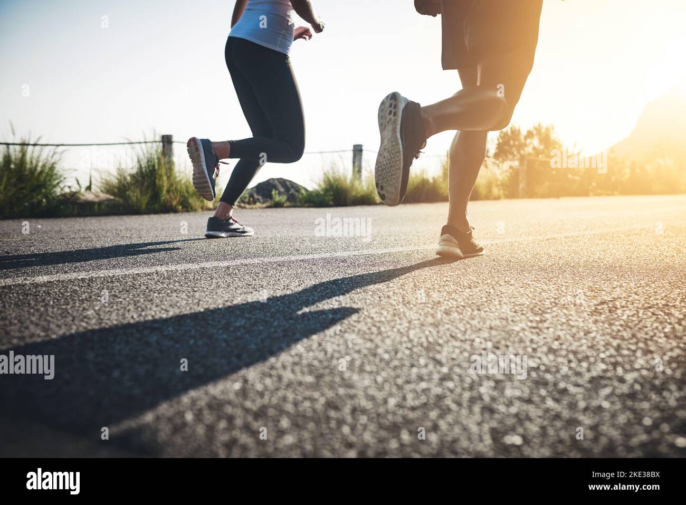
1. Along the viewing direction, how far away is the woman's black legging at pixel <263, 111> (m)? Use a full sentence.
The camera sees the woman's black legging at pixel <263, 111> at a depth of 3.17 m.
